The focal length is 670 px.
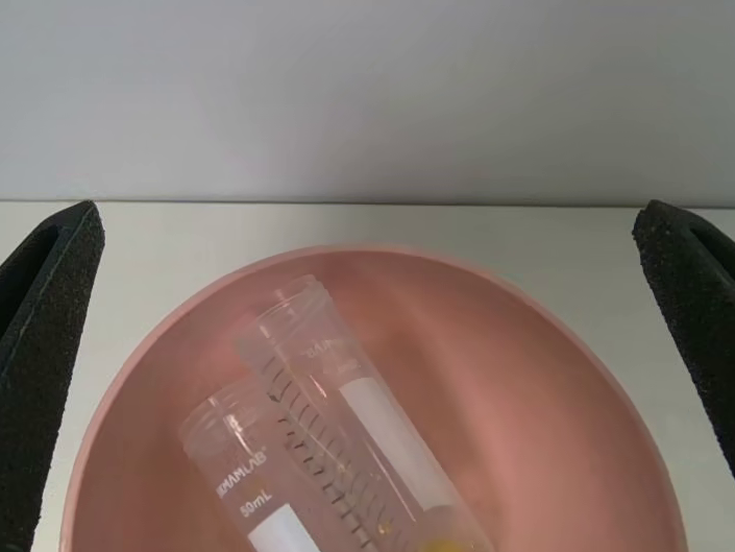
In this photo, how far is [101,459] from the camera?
6.59 inches

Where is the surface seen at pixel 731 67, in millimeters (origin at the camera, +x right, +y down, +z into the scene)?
(126, -73, 239)

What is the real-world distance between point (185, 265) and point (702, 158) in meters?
0.219

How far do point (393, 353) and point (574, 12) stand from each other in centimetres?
12.3

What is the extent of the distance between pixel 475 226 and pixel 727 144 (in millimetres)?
105

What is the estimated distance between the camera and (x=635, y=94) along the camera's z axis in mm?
248

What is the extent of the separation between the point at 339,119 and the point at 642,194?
150 millimetres

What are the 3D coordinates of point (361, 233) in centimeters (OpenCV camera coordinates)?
(-0.3, -1.9, 28.8)

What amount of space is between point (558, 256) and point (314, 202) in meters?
0.108

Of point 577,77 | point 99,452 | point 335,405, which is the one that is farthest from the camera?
point 577,77

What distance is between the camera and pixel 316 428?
0.658ft

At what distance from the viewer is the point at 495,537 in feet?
0.728

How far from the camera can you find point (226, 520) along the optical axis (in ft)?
0.717

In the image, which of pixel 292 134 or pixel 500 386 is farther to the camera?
pixel 292 134

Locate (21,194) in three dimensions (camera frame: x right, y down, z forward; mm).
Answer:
(-143, -34, 266)

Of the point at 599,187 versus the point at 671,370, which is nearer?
the point at 671,370

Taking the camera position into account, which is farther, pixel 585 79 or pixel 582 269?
pixel 582 269

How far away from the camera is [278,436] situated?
20.3cm

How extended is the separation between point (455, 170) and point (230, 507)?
0.157 meters

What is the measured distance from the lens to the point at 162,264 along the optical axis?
269 mm

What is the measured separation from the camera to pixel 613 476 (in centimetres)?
18.9

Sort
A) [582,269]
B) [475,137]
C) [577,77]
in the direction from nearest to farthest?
[577,77]
[475,137]
[582,269]

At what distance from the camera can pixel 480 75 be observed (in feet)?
0.756
